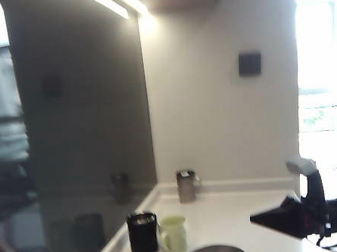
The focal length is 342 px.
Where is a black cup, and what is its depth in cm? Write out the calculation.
Location: (142, 234)
Opposite edges: (129, 236), (157, 232)
Span in pixels = √((157 - 129)² + (236 - 232)²) = 28 px
True span ≈ 8.4 cm
Depth = focal length · true span / span in pixels = 342 · 8.4 / 28 = 102.6 cm
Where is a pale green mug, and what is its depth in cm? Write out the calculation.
Location: (172, 234)
Opposite edges: (159, 235), (186, 235)
Span in pixels = 186 - 159 = 27 px
True span ≈ 7.8 cm
Depth = focal length · true span / span in pixels = 342 · 7.8 / 27 = 98.8 cm
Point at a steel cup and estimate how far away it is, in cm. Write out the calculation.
Location: (186, 184)
Opposite edges: (186, 169), (186, 202)
Span in pixels = 202 - 169 = 33 px
True span ≈ 13.5 cm
Depth = focal length · true span / span in pixels = 342 · 13.5 / 33 = 139.9 cm
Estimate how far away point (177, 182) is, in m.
1.429
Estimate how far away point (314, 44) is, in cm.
369.9
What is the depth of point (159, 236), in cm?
105.8
